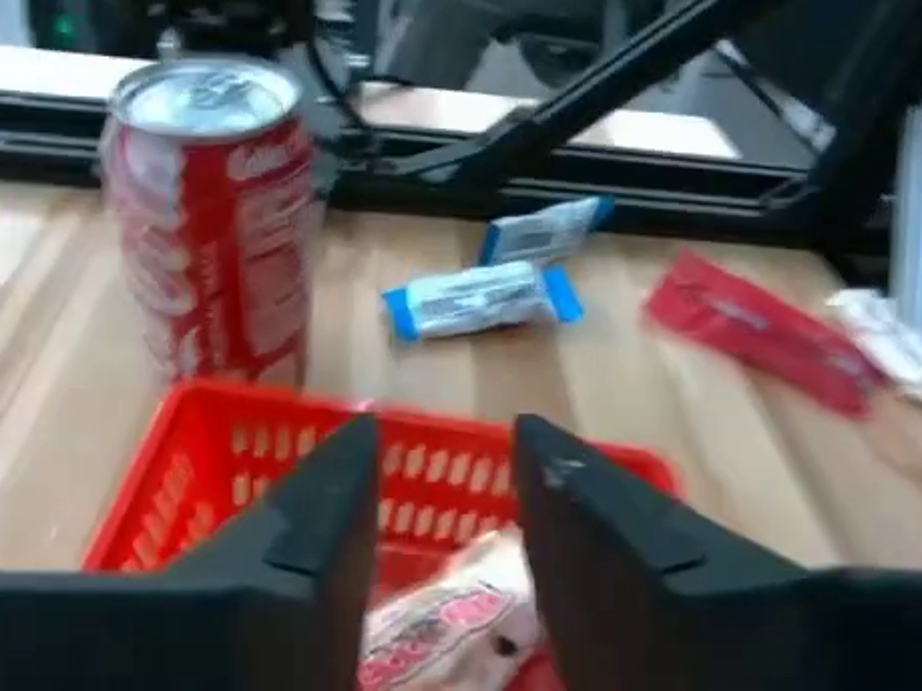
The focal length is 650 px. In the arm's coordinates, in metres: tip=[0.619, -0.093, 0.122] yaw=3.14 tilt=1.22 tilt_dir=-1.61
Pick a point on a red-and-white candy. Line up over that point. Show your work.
Red-and-white candy: at (438, 621)
Spot straight below the gripper: below the picture
Gap right in the picture ≈ 0.010 m
Gap up in the picture ≈ 0.016 m
Picture right, in the arm's axes = (cos(yaw), sin(yaw)) = (cos(3.14), sin(3.14)) = (-1.000, 0.002)
Picture up, in the arm's axes = (-sin(yaw), cos(yaw)) = (-0.002, -1.000)
Move = gap right × picture right + gap up × picture up = 0.010 × (-1.000, 0.002) + 0.016 × (-0.002, -1.000) = (-0.010, -0.016) m
New position = tip + move = (0.619, -0.093) + (-0.010, -0.016) = (0.609, -0.109) m
Length of the move = √((-0.010)² + (-0.016)²) = 0.019 m
Already lined up (within 0.02 m)? 0.019 < 0.02, so yes
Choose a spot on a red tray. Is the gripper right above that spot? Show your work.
Red tray: at (219, 456)
Spot straight below the gripper: below the picture
Gap right in the picture ≈ -0.058 m
Gap up in the picture ≈ 0.062 m
Picture right, in the arm's axes = (cos(yaw), sin(yaw)) = (cos(3.14), sin(3.14)) = (-1.000, 0.002)
Picture up, in the arm's axes = (-sin(yaw), cos(yaw)) = (-0.002, -1.000)
Move = gap right × picture right + gap up × picture up = -0.058 × (-1.000, 0.002) + 0.062 × (-0.002, -1.000) = (0.058, -0.062) m
New position = tip + move = (0.619, -0.093) + (0.058, -0.062) = (0.677, -0.155) m
Length of the move = √(0.058² + (-0.062)²) = 0.085 m
Lined up (within 0.02 m)? 0.085 ≥ 0.02, so no
